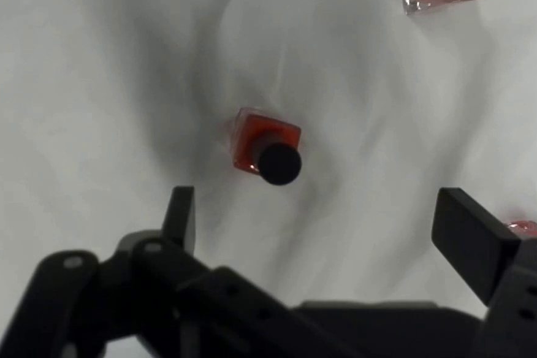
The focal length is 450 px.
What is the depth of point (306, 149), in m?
0.254
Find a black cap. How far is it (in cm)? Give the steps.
Pixel: (279, 163)
Opposite edges: (259, 172), (299, 155)
Size in the image = √((299 - 259)² + (172 - 155)²) = 43 px
True size ≈ 1.7 cm
Depth = focal length × true size / size in the image = 450 × 1.7 / 43 = 17.8 cm
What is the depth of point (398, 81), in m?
0.250
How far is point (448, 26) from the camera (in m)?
0.247
